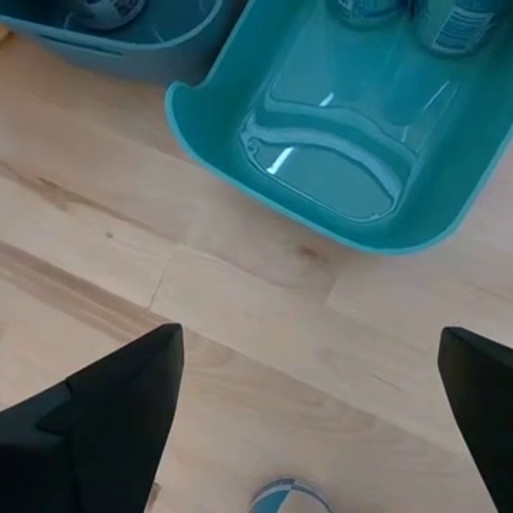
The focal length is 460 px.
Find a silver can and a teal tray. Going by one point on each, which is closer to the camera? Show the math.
Silver can: at (453, 22), depth ≈ 24.4 cm
Teal tray: at (355, 127), depth ≈ 28.0 cm
Compare the depths: 24.4 < 28.0
Closer: silver can
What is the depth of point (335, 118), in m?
0.28
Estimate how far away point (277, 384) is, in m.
0.28
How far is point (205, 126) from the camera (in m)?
0.25
